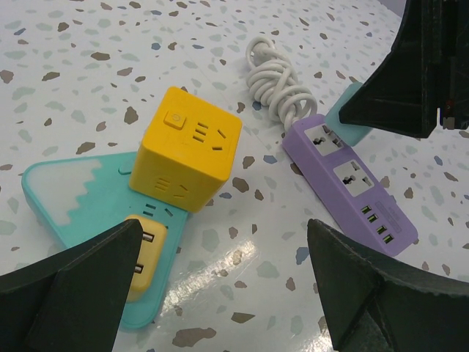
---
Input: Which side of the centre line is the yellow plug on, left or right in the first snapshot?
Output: Left.
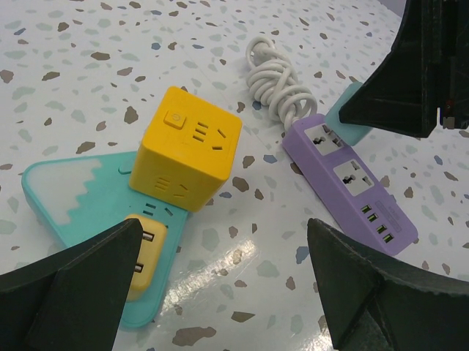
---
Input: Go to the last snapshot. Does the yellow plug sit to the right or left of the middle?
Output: Left.
